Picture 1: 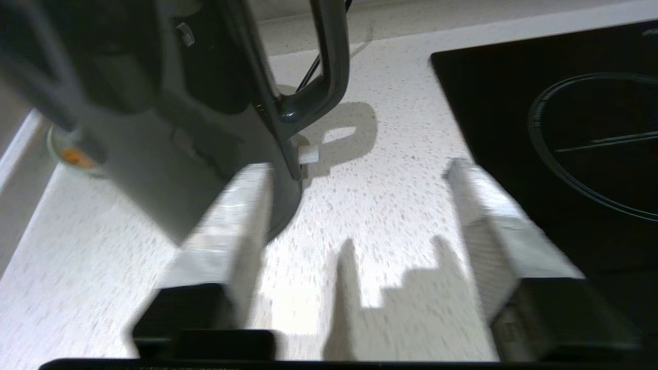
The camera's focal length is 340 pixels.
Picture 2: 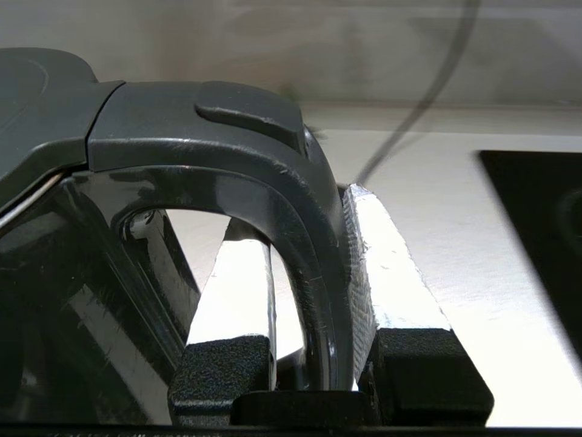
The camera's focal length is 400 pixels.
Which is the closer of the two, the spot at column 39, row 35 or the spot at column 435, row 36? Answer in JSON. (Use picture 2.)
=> {"answer": "spot at column 39, row 35"}
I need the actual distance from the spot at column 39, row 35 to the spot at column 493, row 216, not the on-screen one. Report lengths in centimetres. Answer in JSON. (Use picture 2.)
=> {"answer_cm": 62.0}
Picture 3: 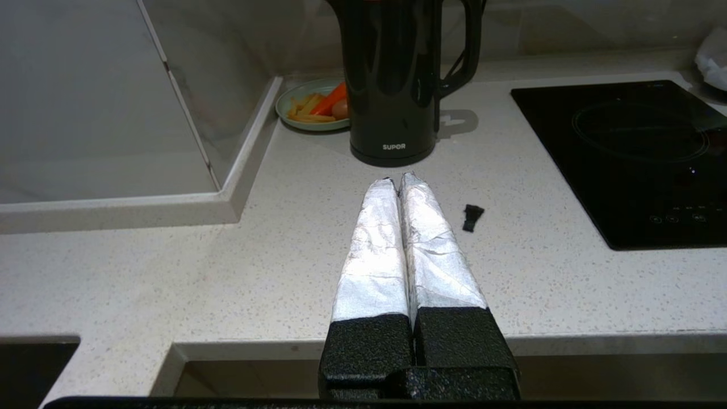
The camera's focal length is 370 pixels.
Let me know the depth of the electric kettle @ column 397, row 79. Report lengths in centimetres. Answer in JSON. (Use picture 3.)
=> {"answer_cm": 49.2}
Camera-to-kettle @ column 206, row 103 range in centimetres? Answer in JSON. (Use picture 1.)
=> {"answer_cm": 18.5}
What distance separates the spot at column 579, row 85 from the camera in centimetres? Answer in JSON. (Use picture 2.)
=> {"answer_cm": 63.2}
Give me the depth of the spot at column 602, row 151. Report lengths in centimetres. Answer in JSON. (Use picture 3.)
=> {"answer_cm": 55.9}
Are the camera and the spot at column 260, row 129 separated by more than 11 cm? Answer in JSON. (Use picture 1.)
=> {"answer": true}
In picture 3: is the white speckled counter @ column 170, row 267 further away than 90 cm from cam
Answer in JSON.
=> {"answer": false}
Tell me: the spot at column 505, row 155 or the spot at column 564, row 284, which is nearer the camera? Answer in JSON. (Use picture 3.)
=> {"answer": "spot at column 564, row 284"}
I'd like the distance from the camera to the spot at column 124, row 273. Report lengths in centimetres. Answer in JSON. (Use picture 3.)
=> {"answer_cm": 44.6}
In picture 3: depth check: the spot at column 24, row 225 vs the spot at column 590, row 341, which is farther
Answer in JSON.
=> {"answer": "spot at column 24, row 225"}
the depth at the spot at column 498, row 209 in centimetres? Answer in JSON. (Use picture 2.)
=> {"answer_cm": 55.4}
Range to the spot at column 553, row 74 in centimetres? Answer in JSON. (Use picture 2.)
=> {"answer_cm": 62.0}
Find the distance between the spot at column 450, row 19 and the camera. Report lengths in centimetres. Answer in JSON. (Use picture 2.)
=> {"answer_cm": 56.7}
